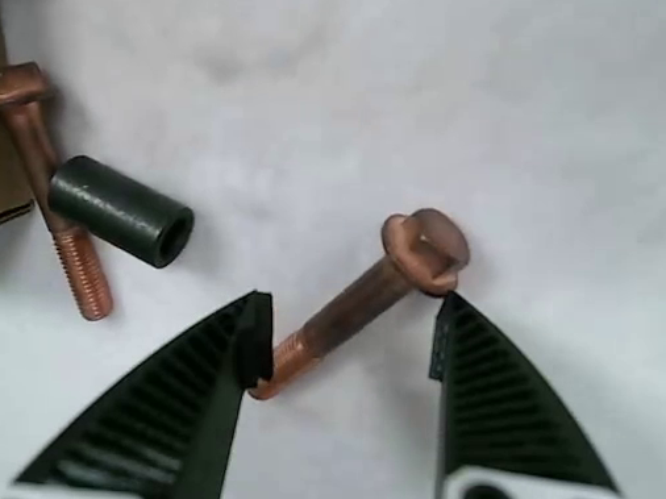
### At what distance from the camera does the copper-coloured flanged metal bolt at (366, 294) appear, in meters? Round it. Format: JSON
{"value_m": 0.14}

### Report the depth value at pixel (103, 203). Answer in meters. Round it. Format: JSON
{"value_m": 0.15}

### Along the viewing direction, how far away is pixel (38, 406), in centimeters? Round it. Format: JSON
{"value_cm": 21}

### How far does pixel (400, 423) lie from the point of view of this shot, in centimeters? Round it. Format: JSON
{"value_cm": 16}

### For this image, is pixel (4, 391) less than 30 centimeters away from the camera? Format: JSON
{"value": true}

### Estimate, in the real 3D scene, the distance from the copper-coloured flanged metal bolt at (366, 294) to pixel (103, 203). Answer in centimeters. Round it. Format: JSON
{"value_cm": 7}

